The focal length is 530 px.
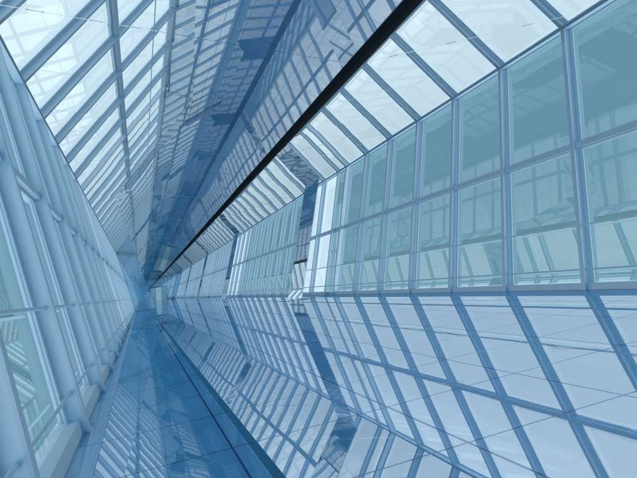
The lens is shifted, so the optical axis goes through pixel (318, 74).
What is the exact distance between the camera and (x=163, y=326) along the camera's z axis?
52.3 feet

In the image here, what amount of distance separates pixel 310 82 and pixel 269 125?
2.37m

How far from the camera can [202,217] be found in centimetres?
2200

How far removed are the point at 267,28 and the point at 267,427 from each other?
14.3ft

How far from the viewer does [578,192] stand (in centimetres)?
866

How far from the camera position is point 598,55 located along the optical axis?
4913 centimetres

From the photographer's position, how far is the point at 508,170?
10.7 metres

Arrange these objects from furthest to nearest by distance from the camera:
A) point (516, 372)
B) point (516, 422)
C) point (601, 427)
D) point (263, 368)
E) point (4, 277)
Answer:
1. point (4, 277)
2. point (263, 368)
3. point (516, 372)
4. point (516, 422)
5. point (601, 427)

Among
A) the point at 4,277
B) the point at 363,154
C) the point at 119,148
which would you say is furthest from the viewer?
the point at 363,154

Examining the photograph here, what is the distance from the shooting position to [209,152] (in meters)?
12.3

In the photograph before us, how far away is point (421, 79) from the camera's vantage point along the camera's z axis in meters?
10.0

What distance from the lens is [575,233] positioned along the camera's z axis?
41.4 metres

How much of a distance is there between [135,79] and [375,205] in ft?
104

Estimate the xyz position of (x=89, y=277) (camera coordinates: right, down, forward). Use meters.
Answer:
(-4.19, 3.71, 9.64)

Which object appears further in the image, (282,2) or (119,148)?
(119,148)

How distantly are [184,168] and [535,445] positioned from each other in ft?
40.6

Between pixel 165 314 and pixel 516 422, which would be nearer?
pixel 516 422

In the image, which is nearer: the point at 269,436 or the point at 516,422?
the point at 516,422

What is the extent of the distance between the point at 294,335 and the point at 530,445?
6347mm

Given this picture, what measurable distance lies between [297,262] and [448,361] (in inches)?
662

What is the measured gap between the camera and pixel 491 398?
127 inches

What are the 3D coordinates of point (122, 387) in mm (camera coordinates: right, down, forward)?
(-2180, 3482, 5869)

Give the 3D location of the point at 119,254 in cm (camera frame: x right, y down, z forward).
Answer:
(-664, 597, 1753)
